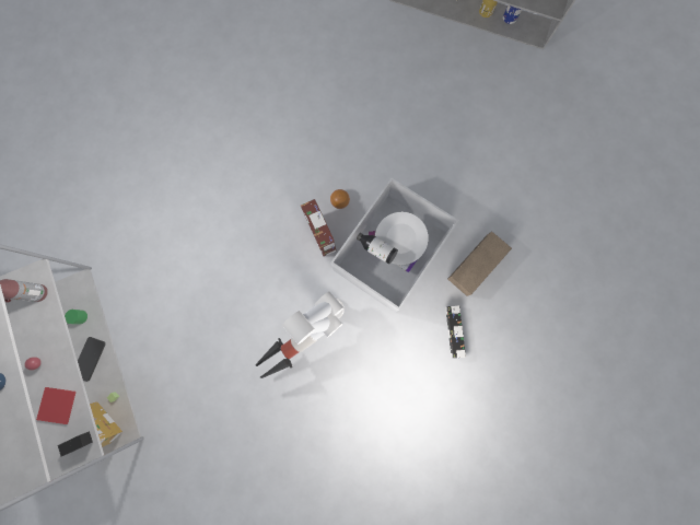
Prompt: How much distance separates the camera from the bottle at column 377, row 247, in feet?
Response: 4.5 feet

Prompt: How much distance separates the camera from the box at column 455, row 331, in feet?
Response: 4.7 feet

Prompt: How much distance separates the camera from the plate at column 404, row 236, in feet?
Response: 4.7 feet

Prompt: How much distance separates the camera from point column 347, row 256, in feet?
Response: 5.0 feet

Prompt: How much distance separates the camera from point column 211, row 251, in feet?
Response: 5.1 feet

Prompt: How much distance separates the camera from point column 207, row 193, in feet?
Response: 5.3 feet

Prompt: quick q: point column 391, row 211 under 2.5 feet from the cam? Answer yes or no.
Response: no

